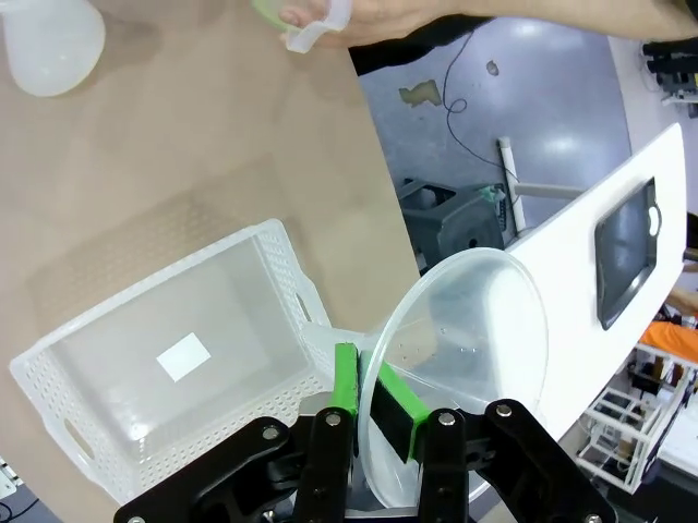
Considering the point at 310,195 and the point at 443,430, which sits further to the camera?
the point at 310,195

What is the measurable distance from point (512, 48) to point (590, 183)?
1.140 metres

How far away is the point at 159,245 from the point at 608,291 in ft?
3.026

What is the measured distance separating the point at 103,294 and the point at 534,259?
2.225ft

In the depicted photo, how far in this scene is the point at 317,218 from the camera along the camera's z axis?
44.8cm

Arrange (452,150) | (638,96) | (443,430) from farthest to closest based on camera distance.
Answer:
1. (638,96)
2. (452,150)
3. (443,430)

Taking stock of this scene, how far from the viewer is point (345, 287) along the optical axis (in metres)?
0.482

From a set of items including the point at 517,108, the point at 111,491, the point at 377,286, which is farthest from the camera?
the point at 517,108

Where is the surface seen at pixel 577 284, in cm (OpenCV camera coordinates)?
(49.2, 3.9, 76.4)

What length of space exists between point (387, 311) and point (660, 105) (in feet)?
14.313

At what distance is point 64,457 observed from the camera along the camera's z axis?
1.110 feet

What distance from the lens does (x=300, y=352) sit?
46.5 cm

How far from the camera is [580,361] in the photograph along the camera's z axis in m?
0.836

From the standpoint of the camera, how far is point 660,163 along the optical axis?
0.954 metres

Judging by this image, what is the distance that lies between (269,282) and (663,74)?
428.4 cm

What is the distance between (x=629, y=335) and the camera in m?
0.986

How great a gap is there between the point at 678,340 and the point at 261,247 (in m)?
3.016

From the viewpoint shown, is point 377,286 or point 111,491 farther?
point 377,286

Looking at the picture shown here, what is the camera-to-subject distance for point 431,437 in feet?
0.316

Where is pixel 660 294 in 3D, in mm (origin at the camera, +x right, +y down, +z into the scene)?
(1109, 100, 1109)

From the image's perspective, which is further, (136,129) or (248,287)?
(248,287)

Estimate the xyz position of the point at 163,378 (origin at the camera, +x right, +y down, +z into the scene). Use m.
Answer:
(-0.204, 0.122, 0.388)

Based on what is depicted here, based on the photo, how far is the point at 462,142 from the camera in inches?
67.78
